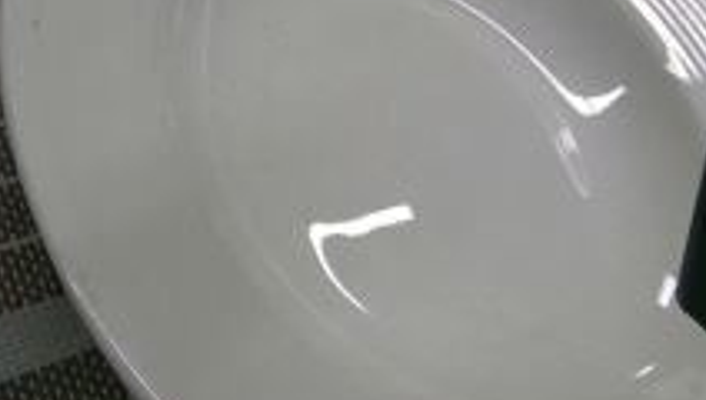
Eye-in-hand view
### In this image, is pixel (691, 25) over 10 cm away from the camera? Answer yes or no.
Yes

### pixel (504, 25) further than 40 cm from cam
Answer yes or no.
No

### Roughly how far is pixel (61, 5) from pixel (684, 21) in the actual scene (centimeters)? Round it. Digits only.
18

### What's the camera's distance to pixel (208, 251) (centimeters)? Round it. Digits only.
12

### Let me know the depth of pixel (268, 51). (in centimeters) Round it. Digits only.
17

### hey which is further back, pixel (684, 21) or pixel (34, 255)
pixel (684, 21)

### What depth does the camera see pixel (61, 5) at (centimeters)? Round it. Digits only.
12

